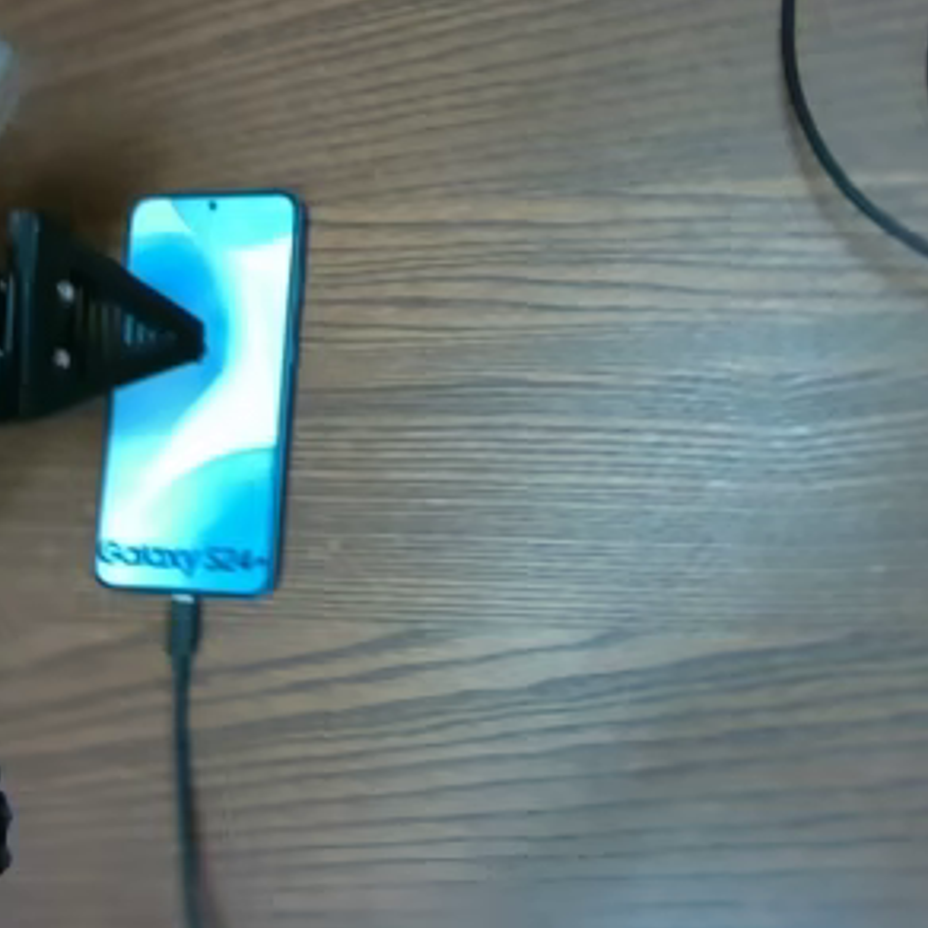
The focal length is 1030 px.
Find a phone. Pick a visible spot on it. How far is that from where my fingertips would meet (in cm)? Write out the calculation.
Where the fingertips would meet: pixel (515, 771), depth ≈ 9.5 cm
Phone: pixel (192, 513), depth ≈ 40.2 cm
Forward = object depth - fingertip depth = 40.2 - 9.5 = 30.7 cm
Right of the fingertips ≈ -12.7 cm
Down from the fingertips ≈ 1.2 cm
Total distance = √(forward² + right² + down²) = √(30.7² + (-12.7)² + 1.2²) = 33.2 cm
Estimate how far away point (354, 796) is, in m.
0.38
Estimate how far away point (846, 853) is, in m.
0.35
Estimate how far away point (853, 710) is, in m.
0.36
